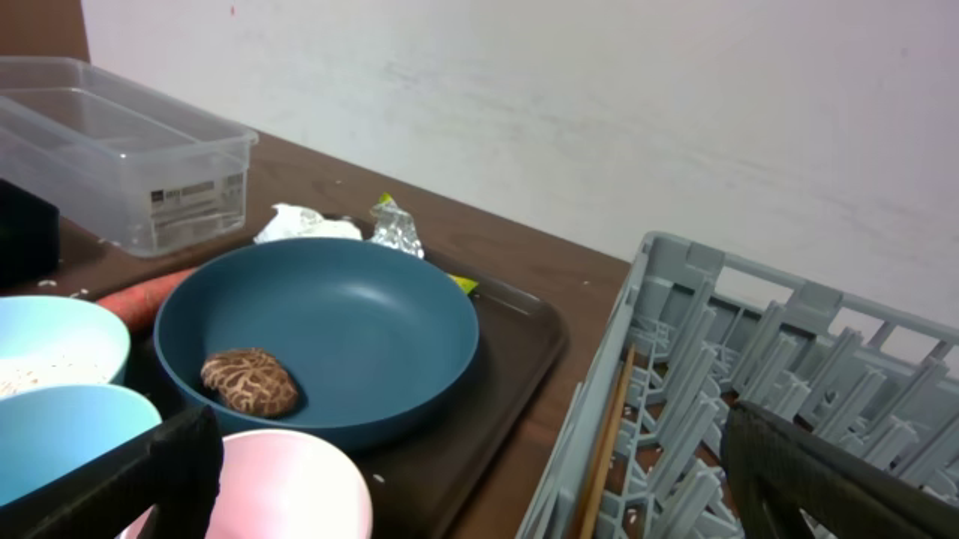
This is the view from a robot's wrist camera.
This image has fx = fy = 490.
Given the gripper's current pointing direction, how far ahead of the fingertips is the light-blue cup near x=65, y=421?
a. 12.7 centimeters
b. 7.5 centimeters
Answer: b
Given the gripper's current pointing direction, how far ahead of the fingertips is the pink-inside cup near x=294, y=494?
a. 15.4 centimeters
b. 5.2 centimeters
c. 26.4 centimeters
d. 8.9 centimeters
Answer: b
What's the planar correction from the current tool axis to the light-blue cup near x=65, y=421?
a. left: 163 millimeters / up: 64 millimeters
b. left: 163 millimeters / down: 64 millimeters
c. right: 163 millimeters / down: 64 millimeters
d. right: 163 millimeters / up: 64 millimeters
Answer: b
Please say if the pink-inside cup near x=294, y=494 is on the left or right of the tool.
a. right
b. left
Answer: b
